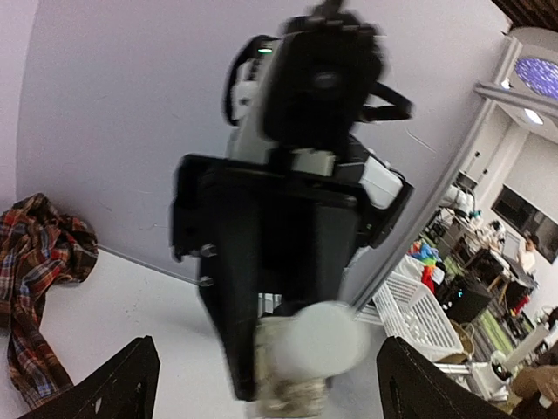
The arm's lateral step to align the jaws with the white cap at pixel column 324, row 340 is 1 centimetre right.
